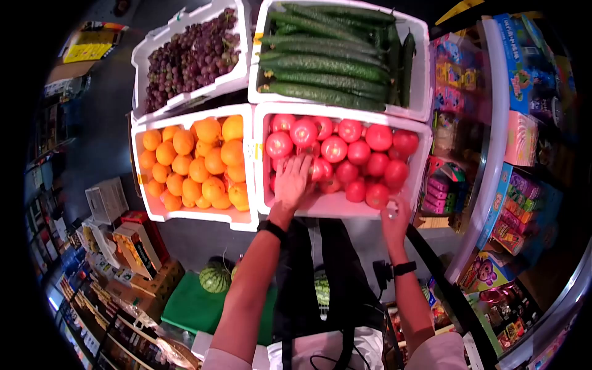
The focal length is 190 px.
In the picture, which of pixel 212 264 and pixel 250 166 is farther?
pixel 212 264

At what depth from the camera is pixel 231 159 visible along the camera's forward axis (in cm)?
46.3

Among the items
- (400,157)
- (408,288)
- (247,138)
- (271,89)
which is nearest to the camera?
(408,288)

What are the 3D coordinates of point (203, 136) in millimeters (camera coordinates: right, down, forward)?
(-313, -157, 448)

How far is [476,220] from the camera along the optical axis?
0.29 meters

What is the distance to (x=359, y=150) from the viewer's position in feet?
1.66

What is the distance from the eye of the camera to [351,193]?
0.57 meters

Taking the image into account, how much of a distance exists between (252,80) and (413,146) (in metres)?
0.46

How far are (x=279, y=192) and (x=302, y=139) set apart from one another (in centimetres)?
14.0

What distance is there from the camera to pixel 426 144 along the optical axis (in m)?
0.44

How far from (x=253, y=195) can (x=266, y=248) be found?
20.9 centimetres

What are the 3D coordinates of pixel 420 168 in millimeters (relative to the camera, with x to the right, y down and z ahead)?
(296, -70, 473)

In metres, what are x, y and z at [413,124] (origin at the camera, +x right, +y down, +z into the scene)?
(0.255, -0.178, 0.423)

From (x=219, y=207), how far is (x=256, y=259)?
385 mm

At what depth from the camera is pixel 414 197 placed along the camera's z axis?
50.7cm

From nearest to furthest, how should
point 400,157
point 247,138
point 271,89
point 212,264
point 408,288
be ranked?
1. point 408,288
2. point 271,89
3. point 247,138
4. point 400,157
5. point 212,264

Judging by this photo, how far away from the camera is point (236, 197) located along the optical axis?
52.5 centimetres

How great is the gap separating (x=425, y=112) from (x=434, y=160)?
139 mm

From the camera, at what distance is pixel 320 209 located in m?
0.54

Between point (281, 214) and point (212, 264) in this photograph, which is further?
point (212, 264)

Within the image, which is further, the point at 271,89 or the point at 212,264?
the point at 212,264

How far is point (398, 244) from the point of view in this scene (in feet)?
1.32

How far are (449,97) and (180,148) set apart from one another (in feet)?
2.61
